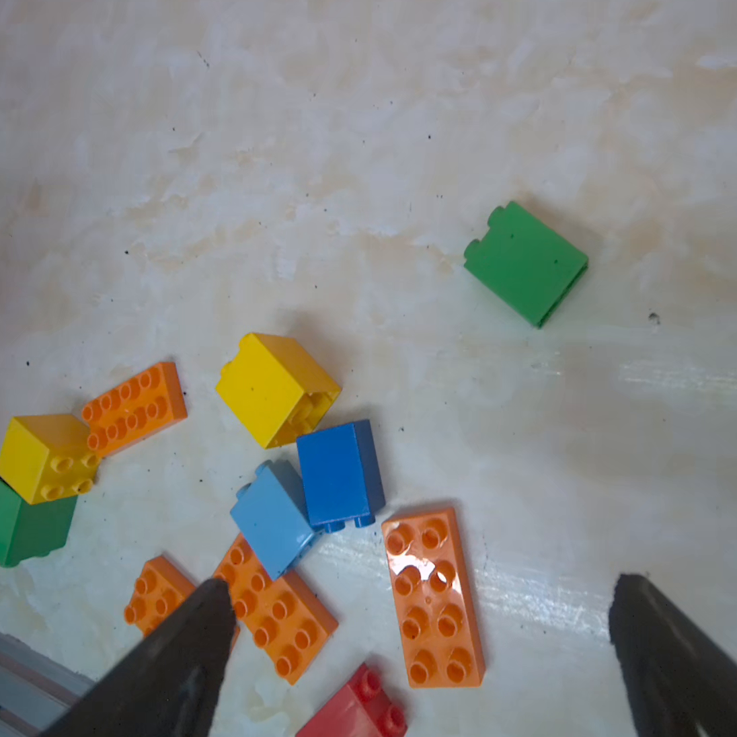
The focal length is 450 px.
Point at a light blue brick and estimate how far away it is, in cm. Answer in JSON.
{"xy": [272, 518], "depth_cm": 21.2}
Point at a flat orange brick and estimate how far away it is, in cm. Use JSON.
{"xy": [282, 615], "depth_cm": 21.2}
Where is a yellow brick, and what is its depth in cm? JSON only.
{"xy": [276, 386], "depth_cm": 19.7}
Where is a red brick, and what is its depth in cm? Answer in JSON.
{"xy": [353, 721], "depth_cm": 19.2}
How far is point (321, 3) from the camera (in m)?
0.242
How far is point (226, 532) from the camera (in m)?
0.240
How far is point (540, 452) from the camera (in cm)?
18.9
